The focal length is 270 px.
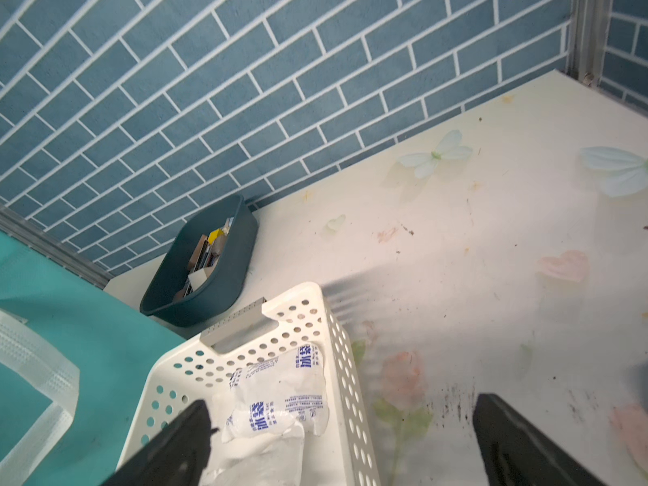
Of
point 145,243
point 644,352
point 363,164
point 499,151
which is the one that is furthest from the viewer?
point 145,243

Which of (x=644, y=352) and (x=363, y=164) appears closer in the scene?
(x=644, y=352)

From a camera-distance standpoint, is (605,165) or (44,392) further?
(605,165)

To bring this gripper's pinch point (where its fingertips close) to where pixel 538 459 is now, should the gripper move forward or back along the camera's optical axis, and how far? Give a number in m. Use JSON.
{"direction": "back", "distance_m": 0.031}

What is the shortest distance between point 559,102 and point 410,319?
0.378m

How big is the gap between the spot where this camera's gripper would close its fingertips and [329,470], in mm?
192

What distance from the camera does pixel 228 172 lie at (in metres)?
0.631

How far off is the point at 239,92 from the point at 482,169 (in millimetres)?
431

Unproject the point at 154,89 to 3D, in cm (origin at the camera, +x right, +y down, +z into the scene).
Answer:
(-30.8, -26.0, 52.1)

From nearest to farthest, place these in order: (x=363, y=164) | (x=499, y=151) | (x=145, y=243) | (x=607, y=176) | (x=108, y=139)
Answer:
(x=607, y=176), (x=499, y=151), (x=363, y=164), (x=108, y=139), (x=145, y=243)

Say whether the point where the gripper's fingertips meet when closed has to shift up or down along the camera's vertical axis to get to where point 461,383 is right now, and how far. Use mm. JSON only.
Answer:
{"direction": "down", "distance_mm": 59}

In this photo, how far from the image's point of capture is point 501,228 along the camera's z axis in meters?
0.301

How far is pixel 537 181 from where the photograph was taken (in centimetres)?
31.9

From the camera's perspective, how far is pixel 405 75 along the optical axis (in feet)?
1.517

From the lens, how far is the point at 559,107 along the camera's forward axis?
0.379 m

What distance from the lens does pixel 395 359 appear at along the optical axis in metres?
0.266

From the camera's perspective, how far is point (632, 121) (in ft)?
1.009

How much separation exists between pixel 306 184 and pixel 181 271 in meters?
0.310

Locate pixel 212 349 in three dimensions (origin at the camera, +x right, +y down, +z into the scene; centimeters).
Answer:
(-12.1, 10.9, 30.2)

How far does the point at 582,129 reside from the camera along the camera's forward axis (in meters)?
0.335

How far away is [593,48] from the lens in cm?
40.0

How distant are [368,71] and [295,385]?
460mm

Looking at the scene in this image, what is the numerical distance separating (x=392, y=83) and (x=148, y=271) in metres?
0.715

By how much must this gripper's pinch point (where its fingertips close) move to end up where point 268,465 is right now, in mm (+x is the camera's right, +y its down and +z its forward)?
(-51, 118, 129)

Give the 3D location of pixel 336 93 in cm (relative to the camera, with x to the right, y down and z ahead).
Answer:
(2.4, -24.8, 49.7)

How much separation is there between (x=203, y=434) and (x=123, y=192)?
0.755 metres

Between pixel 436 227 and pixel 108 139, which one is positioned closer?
pixel 436 227
